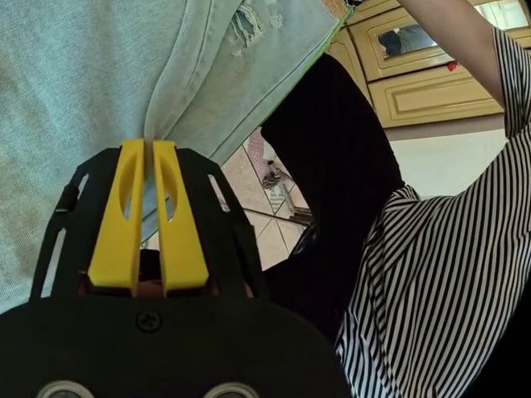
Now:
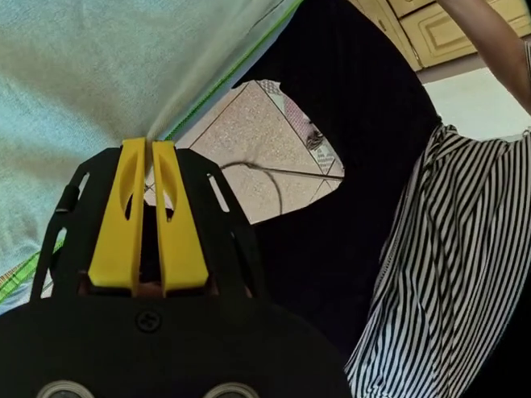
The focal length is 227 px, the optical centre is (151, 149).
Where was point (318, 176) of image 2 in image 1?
[267, 216]
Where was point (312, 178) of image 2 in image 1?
[263, 217]
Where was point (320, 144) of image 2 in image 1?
[275, 185]
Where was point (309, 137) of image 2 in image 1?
[265, 177]
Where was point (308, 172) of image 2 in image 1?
[260, 211]
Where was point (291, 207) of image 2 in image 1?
hidden
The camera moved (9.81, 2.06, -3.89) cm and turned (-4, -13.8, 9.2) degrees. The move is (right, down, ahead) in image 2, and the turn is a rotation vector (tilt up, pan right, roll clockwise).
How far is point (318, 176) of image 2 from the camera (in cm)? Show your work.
In image 1: (267, 216)
Lens distortion: too large to triangulate
Depth ≈ 117.7 cm
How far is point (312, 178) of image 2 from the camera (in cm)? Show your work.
In image 1: (263, 217)
Lens distortion: too large to triangulate
Depth ≈ 117.1 cm
